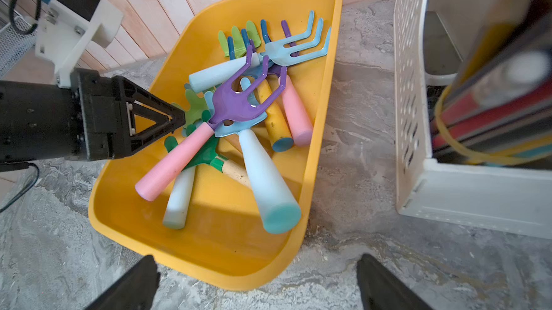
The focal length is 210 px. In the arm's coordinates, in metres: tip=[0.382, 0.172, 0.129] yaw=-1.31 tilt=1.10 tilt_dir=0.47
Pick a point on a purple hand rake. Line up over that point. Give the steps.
Purple hand rake: at (240, 100)
Spot straight below the gripper: (309, 282)
Gap right in the image ≈ -0.047 m
Gap up in the image ≈ 0.171 m
Image right, in the arm's axes = (cos(yaw), sin(yaw)) = (cos(-1.31), sin(-1.31)) = (0.258, -0.966)
Image up, in the arm's axes = (-sin(yaw), cos(yaw)) = (0.966, 0.258)
Move = gap right × image right + gap up × image up = -0.047 × (0.258, -0.966) + 0.171 × (0.966, 0.258) = (0.153, 0.090) m
Goal = tip + move = (0.382, 0.172) + (0.153, 0.090) = (0.535, 0.262) m
Length of the move = √(0.153² + 0.090²) = 0.178 m
Lined up before the move (within 0.02 m)? 0.178 ≥ 0.02, so no
